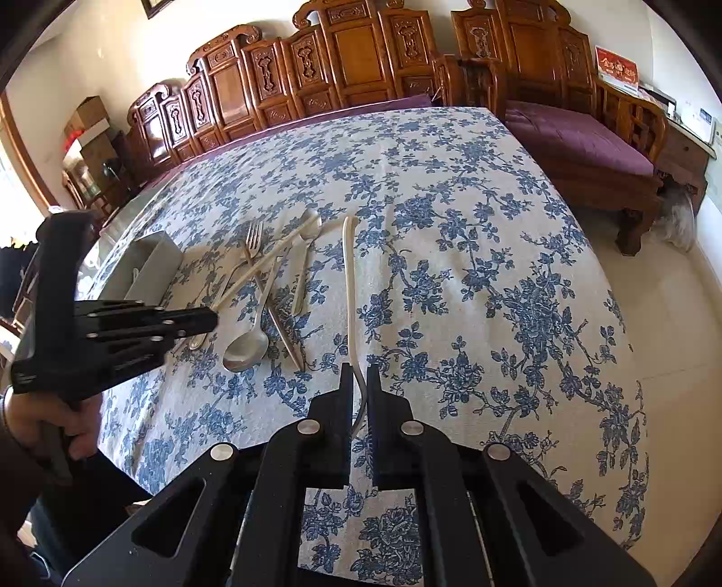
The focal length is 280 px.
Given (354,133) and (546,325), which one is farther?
(354,133)

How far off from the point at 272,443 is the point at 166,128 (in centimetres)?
205.9

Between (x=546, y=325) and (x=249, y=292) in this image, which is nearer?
(x=546, y=325)

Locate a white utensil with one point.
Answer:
(348,280)

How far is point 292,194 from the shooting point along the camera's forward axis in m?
0.39

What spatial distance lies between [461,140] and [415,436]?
0.48 meters

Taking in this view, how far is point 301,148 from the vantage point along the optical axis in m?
0.52

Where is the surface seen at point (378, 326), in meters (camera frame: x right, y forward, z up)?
(0.015, 0.222, -0.018)

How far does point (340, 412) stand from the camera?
0.290ft

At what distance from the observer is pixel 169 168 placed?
1400mm

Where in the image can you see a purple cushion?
(577, 135)

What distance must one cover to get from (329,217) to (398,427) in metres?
0.29

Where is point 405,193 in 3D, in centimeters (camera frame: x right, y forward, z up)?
(5.8, 32.6, 14.0)

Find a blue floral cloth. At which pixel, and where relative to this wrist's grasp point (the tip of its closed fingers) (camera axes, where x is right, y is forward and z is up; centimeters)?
(474,280), offset (9.9, 9.9, 5.8)

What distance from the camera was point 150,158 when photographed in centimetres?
136.0

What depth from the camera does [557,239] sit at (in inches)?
9.18

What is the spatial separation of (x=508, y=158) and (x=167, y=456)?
0.57m

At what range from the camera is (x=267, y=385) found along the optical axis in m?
0.21

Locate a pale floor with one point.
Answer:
(668,325)

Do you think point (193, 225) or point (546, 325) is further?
point (193, 225)

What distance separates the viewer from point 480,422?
16.1 cm
